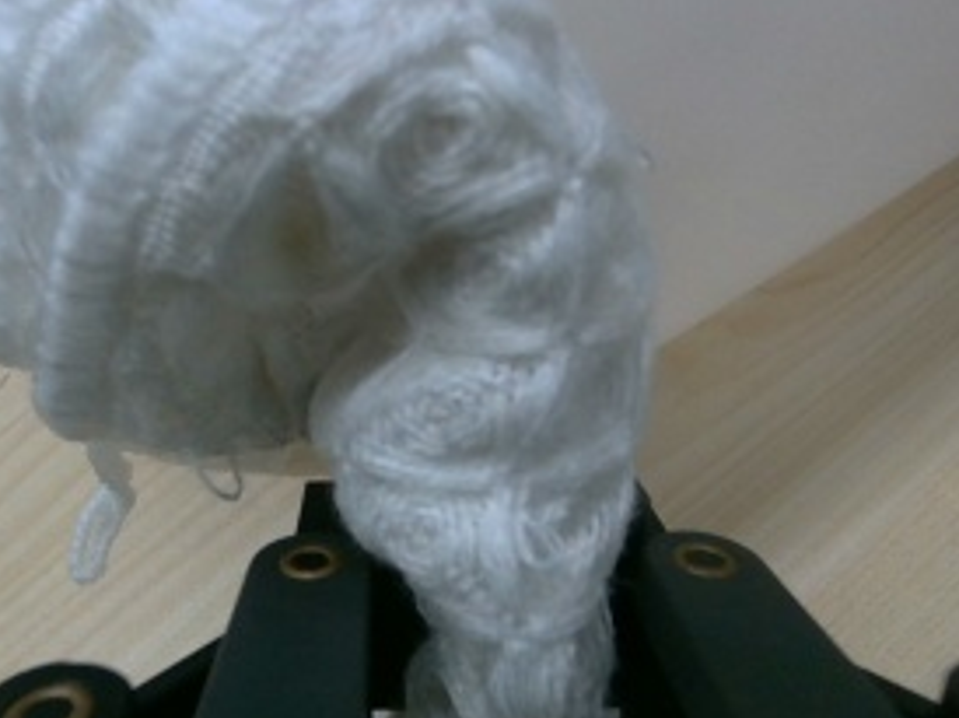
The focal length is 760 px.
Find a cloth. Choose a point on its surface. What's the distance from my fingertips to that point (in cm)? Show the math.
Where the fingertips would meet: pixel (463, 436), depth ≈ 11.4 cm
Cloth: pixel (358, 264), depth ≈ 6.4 cm
Ahead = object depth − fingertip depth = 6.4 − 11.4 = -5.0 cm
Right of the fingertips ≈ -1.3 cm
Down from the fingertips ≈ -1.8 cm
Distance = √(ahead² + right² + down²) = √((-5.0)² + (-1.3)² + (-1.8)²) = 5.5 cm
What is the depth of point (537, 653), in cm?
6.9
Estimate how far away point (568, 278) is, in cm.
6.2
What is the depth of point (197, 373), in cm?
7.1
